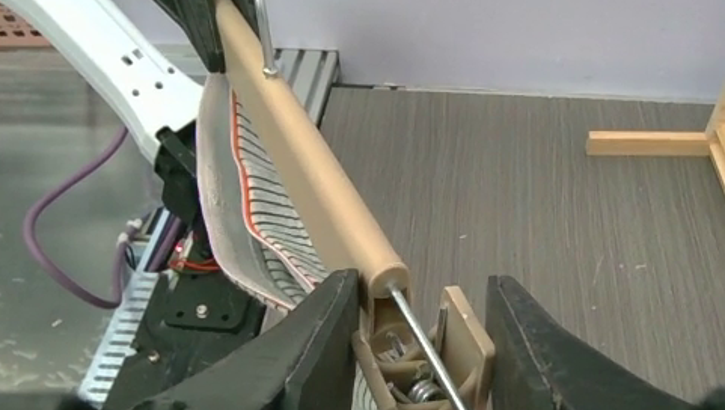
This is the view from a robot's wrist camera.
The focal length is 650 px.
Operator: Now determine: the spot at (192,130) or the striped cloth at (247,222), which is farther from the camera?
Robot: the spot at (192,130)
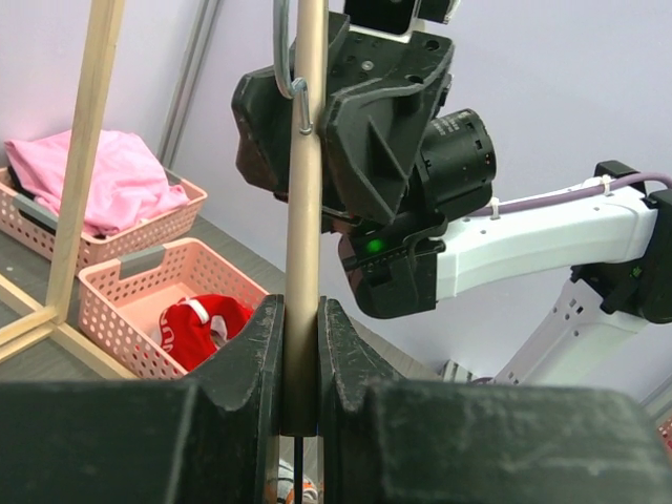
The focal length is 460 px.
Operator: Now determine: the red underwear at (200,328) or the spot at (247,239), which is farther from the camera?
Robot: the spot at (247,239)
